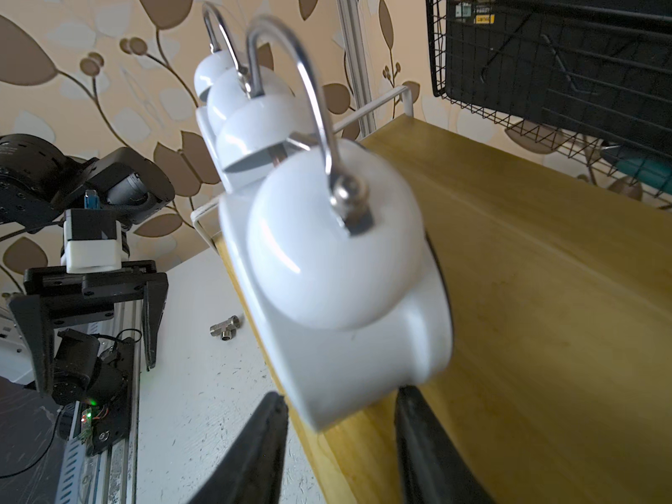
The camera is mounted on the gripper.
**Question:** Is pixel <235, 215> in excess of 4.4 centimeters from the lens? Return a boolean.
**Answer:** true

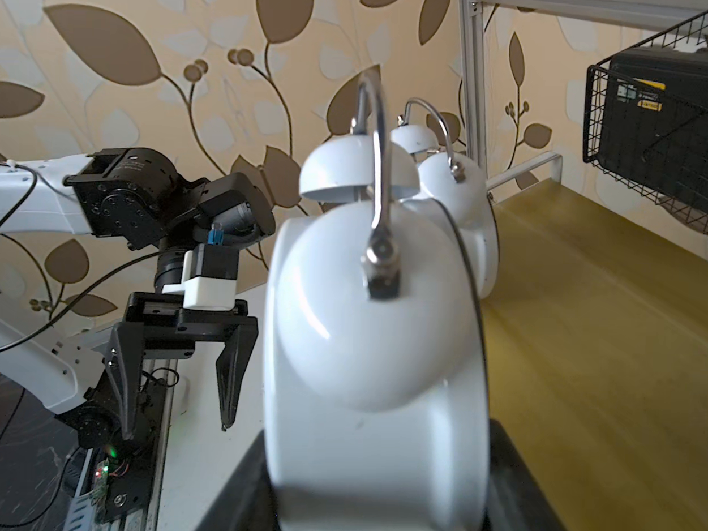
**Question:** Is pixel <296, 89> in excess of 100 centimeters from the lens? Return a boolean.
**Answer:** false

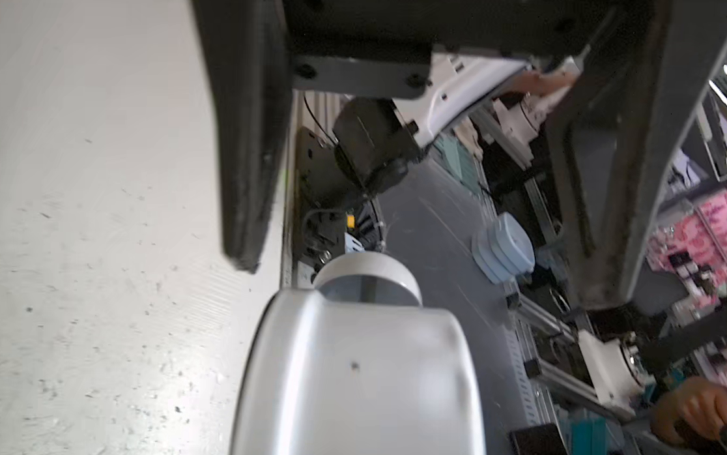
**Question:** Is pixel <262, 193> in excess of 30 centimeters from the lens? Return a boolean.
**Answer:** false

